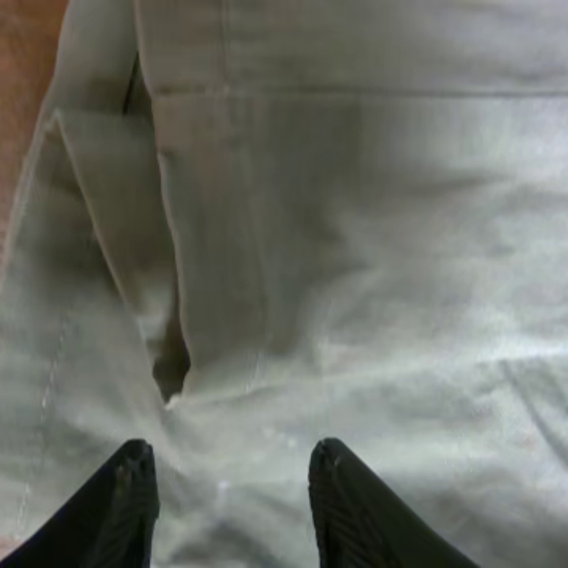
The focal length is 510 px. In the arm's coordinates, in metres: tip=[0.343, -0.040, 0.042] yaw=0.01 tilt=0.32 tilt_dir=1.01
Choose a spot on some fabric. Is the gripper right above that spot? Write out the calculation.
Fabric: at (382, 199)
Spot straight below the gripper: (203, 383)
Gap right in the image ≈ 0.048 m
Gap up in the image ≈ 0.049 m
Image right, in the arm's axes = (cos(yaw), sin(yaw)) = (cos(0.01), sin(0.01)) = (1.000, 0.010)
Image up, in the arm's axes = (-sin(yaw), cos(yaw)) = (-0.010, 1.000)
Move = gap right * image right + gap up * image up = 0.048 * (1.000, 0.010) + 0.049 * (-0.010, 1.000) = (0.048, 0.049) m
New position = tip + move = (0.343, -0.040) + (0.048, 0.049) = (0.391, 0.009) m
Length of the move = sqrt(0.048^2 + 0.049^2) = 0.069 m
Lined up (within 0.02 m)? 0.069 >= 0.02, so no
